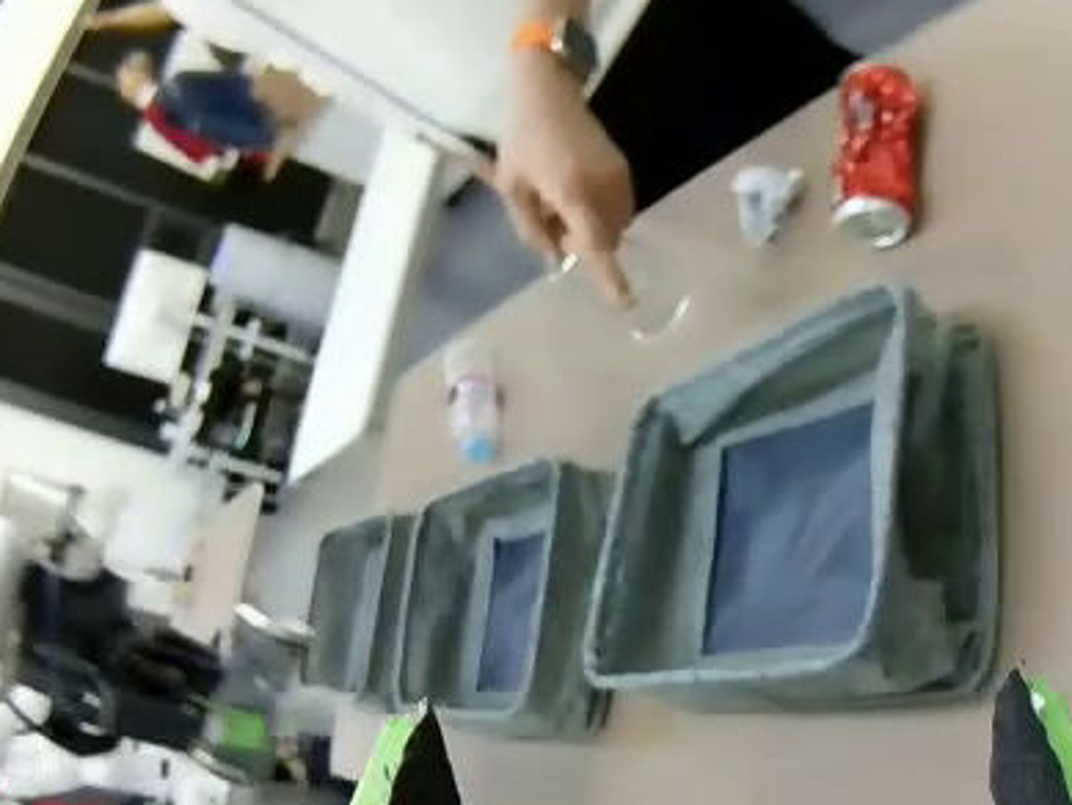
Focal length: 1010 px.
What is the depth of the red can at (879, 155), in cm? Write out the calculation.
True span ≈ 5.5 cm
Edges: (837, 154), (917, 156)
Span in pixels = √((917 − 837)² + (156 − 154)²) = 80 px
Distance = focal length × true span ÷ span in pixels = 1010 × 5.5 ÷ 80 = 69.4 cm
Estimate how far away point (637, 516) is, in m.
0.730
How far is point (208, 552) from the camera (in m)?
2.959
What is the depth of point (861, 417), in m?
0.634
